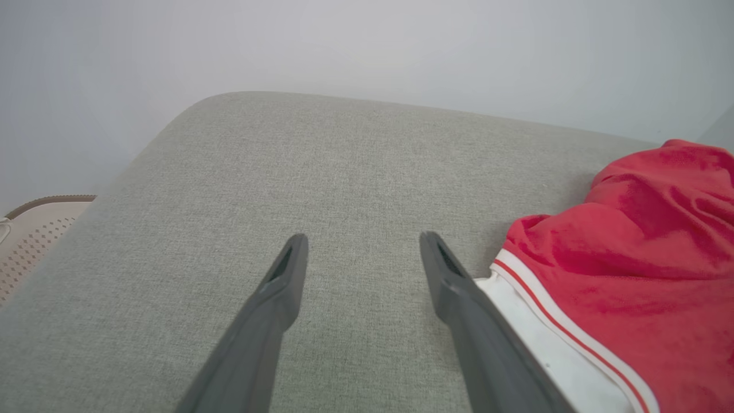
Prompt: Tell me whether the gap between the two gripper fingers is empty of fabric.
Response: Yes, it's empty.

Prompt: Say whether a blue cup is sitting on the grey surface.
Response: No, there isn't one.

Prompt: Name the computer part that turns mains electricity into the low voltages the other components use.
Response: The power supply unit

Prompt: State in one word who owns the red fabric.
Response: Unknown

Prompt: Tell me if the garment seen at (619, 276) is nearer to the camera than 35 cm. Return a boolean.
Response: true

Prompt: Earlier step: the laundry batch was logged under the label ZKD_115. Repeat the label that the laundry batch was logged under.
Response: The laundry batch was logged under the label ZKD_115.

Prompt: Range to the spot at (546, 164)?
Response: 31.1 cm

